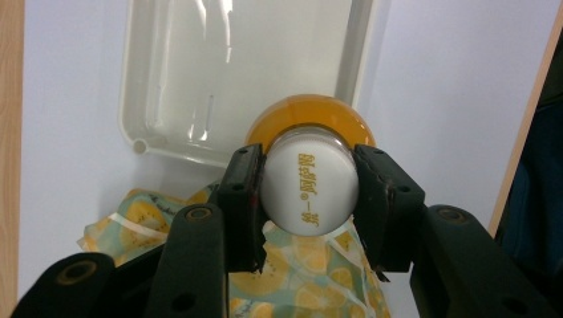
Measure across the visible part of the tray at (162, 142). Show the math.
Physical size ~ 20.6 cm
Edges: (121, 84), (349, 84)
Size in the image = 349 - 121 = 228 px
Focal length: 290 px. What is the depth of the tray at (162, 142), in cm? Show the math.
Distance = focal length * physical size / size in the image = 290 * 20.6 / 228 = 26.2 cm
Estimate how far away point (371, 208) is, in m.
0.086
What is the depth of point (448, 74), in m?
0.264
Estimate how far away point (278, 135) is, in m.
0.112
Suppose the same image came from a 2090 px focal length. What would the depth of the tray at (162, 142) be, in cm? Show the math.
Distance = focal length * physical size / size in the image = 2090 * 20.6 / 228 = 188.8 cm
